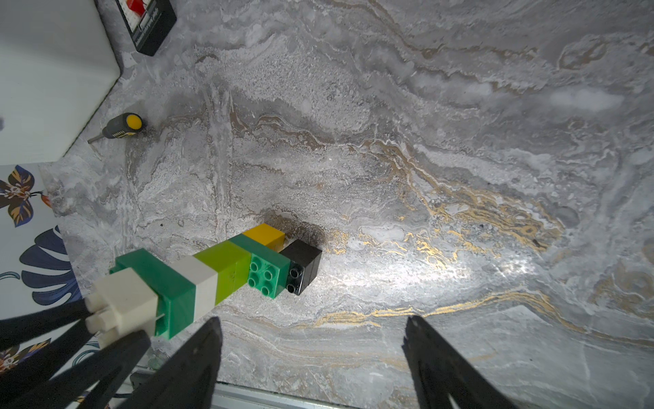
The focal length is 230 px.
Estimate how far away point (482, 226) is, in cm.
17.8
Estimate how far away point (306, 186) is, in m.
0.240
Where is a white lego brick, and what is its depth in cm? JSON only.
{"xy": [196, 271], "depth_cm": 17.8}
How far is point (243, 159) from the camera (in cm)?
27.1
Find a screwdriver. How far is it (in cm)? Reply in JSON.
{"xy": [126, 125], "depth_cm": 31.7}
